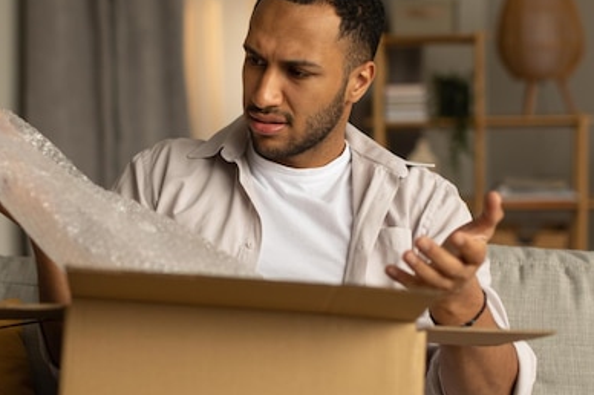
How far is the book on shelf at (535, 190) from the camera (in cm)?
459.8
